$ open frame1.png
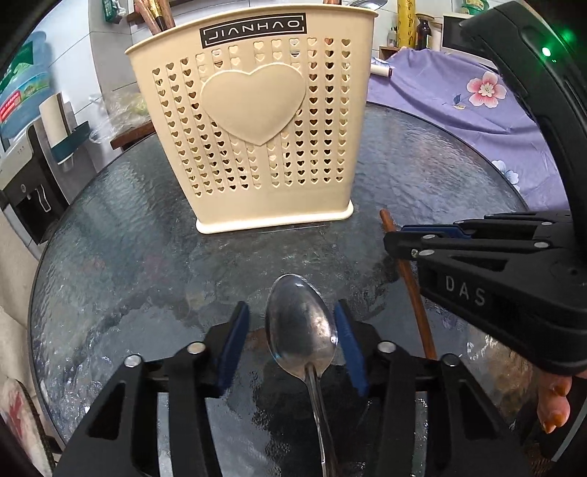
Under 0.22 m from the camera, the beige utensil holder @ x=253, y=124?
yep
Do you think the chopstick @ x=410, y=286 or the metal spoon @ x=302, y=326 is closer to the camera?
the metal spoon
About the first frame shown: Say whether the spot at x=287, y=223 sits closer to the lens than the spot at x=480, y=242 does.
nope
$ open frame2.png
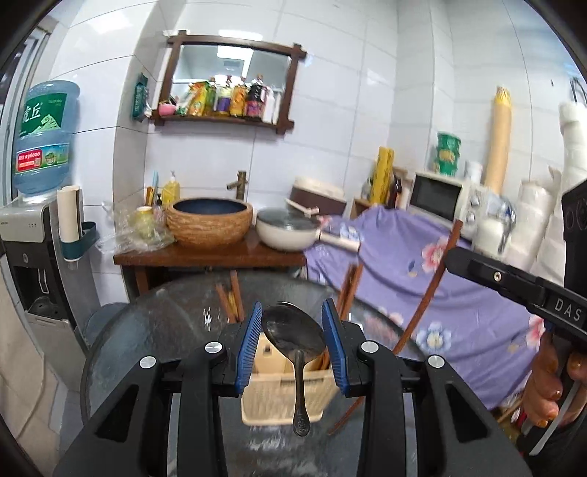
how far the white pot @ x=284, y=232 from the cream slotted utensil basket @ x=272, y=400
0.687 m
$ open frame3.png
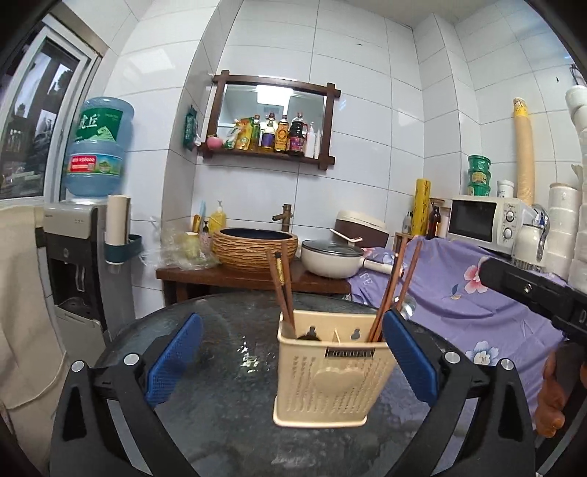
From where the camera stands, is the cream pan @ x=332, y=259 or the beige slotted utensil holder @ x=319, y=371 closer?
the beige slotted utensil holder
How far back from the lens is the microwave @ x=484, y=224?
0.764 m
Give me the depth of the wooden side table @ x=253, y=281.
0.832 m
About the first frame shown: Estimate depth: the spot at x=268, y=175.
0.144 m
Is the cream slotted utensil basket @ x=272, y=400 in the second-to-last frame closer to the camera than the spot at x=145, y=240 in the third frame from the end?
nope
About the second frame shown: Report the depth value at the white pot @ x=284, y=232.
0.881 m
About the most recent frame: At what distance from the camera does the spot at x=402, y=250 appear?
0.269 m
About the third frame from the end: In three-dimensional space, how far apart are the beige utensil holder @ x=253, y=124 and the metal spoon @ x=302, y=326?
0.114 m
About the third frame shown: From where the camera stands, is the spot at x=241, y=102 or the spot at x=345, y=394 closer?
the spot at x=345, y=394
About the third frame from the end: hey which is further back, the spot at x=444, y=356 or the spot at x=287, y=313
the spot at x=287, y=313
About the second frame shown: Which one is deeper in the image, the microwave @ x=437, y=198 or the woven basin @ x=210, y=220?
the microwave
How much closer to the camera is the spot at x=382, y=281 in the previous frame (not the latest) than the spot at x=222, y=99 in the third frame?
0.209 m
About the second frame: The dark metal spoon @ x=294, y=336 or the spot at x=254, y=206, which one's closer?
the dark metal spoon @ x=294, y=336
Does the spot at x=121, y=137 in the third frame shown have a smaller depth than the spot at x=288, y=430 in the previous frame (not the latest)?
nope
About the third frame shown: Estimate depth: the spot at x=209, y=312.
0.543 m
